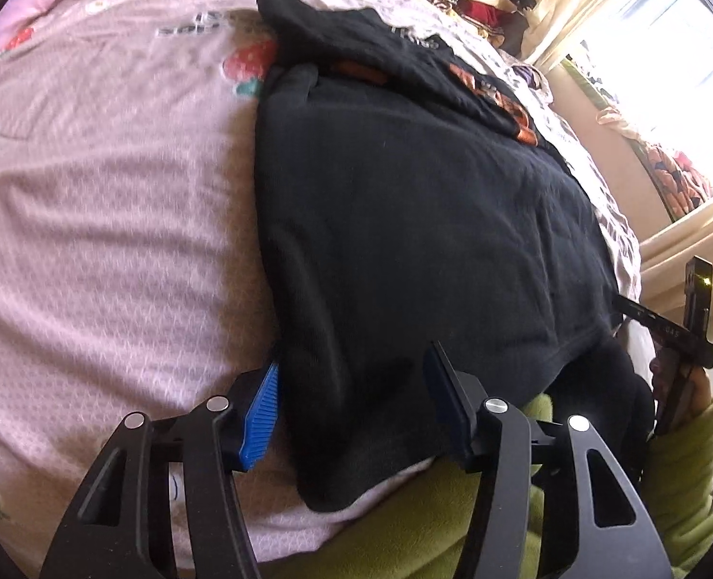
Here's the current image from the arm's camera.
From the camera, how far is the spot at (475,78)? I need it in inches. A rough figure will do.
12
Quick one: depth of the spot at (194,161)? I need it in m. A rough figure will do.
0.11
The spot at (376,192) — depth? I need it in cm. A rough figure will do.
14
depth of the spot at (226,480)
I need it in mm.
51
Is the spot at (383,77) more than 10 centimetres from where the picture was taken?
Yes.
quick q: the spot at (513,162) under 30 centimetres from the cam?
Yes.
